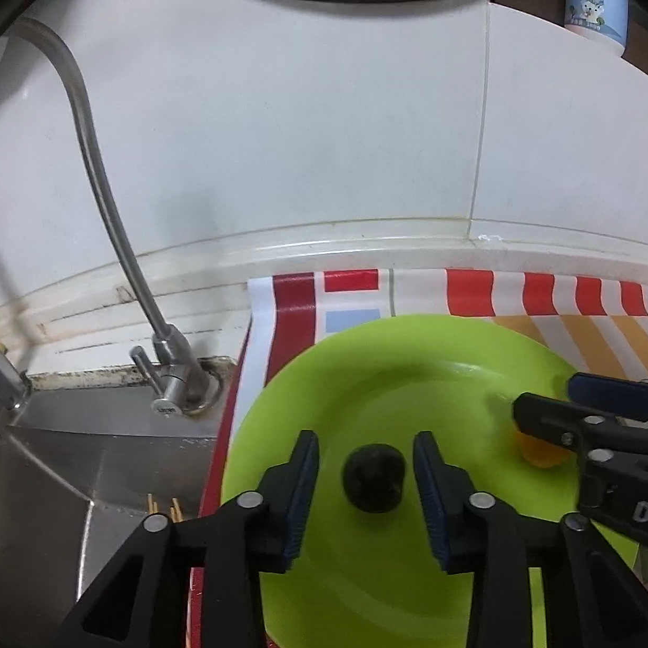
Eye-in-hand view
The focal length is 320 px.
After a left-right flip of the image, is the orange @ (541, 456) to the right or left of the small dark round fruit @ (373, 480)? Left
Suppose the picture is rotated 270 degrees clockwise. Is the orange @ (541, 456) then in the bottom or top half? Top
